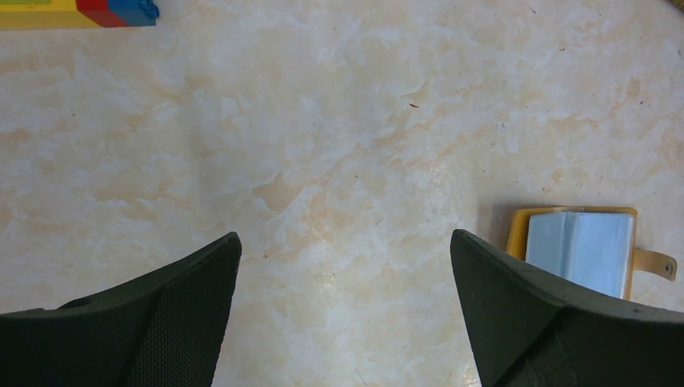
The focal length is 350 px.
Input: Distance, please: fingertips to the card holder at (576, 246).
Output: 11.1in
